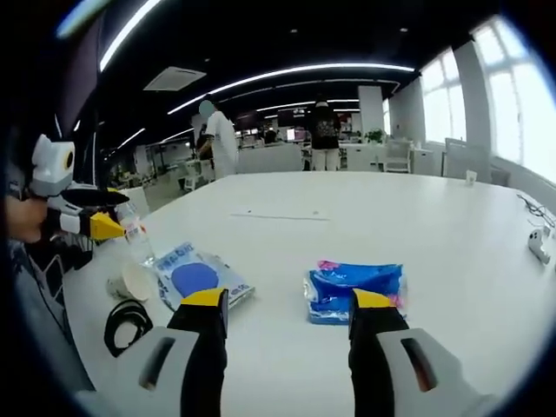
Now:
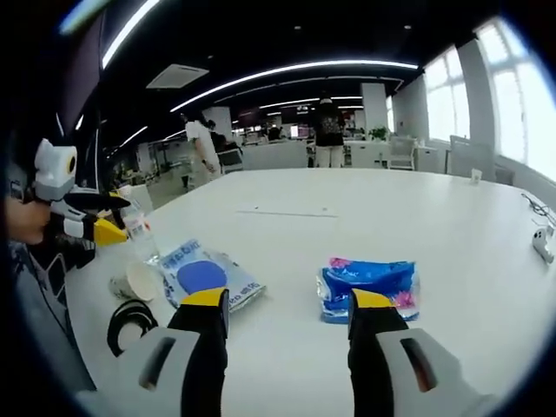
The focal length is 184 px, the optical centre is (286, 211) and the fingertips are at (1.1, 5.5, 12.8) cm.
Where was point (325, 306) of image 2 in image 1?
[312, 307]
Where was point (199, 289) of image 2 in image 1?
[197, 290]
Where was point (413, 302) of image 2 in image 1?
[400, 304]
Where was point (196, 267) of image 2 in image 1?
[190, 268]
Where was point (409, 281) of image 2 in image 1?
[397, 284]
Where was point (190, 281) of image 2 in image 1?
[184, 283]
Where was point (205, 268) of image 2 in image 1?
[198, 269]
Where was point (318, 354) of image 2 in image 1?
[305, 354]
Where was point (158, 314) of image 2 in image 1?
[153, 313]
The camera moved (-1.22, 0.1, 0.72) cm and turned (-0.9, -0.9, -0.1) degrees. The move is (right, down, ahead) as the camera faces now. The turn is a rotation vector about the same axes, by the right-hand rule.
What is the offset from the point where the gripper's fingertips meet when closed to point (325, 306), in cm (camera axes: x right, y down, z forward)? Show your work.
In image 1: (312, 307)
Lens distortion: too large to triangulate
Depth ≈ 19.7 cm
Right of the camera ≈ 4.7 cm
Down from the camera ≈ 11.5 cm
Offset = (right, down, depth) - fingertips = (4.7, 11.5, 19.7) - (1.1, 5.5, 12.8) = (3.6, 6.0, 6.9) cm
Between the fingers? no
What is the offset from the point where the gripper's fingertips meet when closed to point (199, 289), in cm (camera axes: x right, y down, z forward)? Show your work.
In image 1: (197, 290)
Lens distortion: too large to triangulate
Depth ≈ 24.1 cm
Right of the camera ≈ -13.5 cm
Down from the camera ≈ 12.1 cm
Offset = (right, down, depth) - fingertips = (-13.5, 12.1, 24.1) - (1.1, 5.5, 12.8) = (-14.6, 6.6, 11.3) cm
Between the fingers? no
